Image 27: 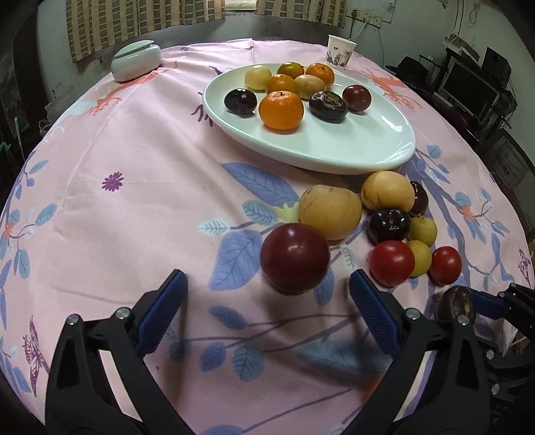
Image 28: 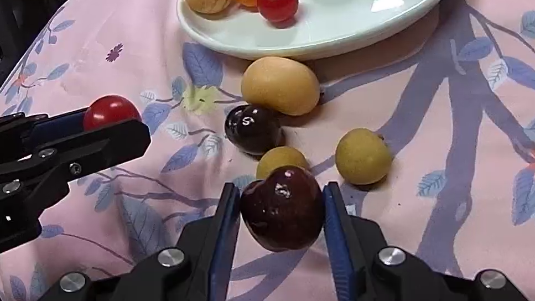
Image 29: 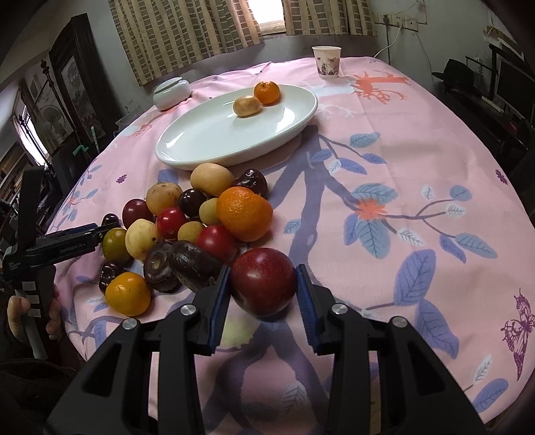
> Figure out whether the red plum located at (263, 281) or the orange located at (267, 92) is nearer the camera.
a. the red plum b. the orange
a.
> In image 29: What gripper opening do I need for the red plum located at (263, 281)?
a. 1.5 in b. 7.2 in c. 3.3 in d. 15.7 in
a.
